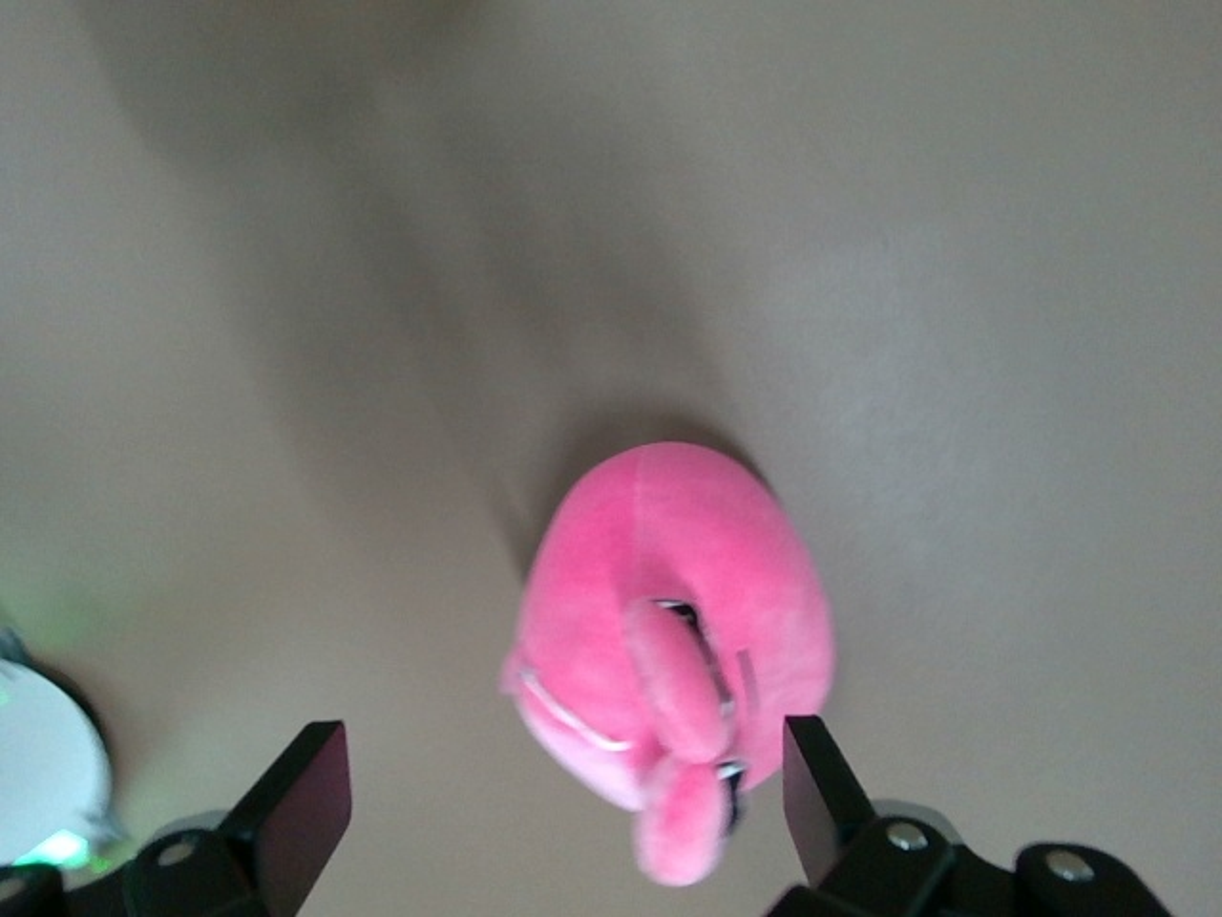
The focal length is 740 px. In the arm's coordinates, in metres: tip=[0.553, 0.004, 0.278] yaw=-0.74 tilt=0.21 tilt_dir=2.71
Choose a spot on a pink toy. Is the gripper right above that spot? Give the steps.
Pink toy: at (676, 621)
Where the gripper would land: (665, 526)
Gap right in the picture ≈ 0.011 m
Gap up in the picture ≈ -0.022 m
Picture right, in the arm's axes = (cos(yaw), sin(yaw)) = (cos(-0.74), sin(-0.74)) = (0.738, -0.674)
Picture up, in the arm's axes = (-sin(yaw), cos(yaw)) = (0.674, 0.738)
Move = gap right × picture right + gap up × picture up = 0.011 × (0.738, -0.674) + (-0.022) × (0.674, 0.738) = (-0.007, -0.024) m
Target = tip + move = (0.553, 0.004) + (-0.007, -0.024) = (0.546, -0.020) m
Length of the move = √((-0.007)² + (-0.024)²) = 0.025 m
Lined up (within 0.02 m)? 0.025 ≥ 0.02, so no
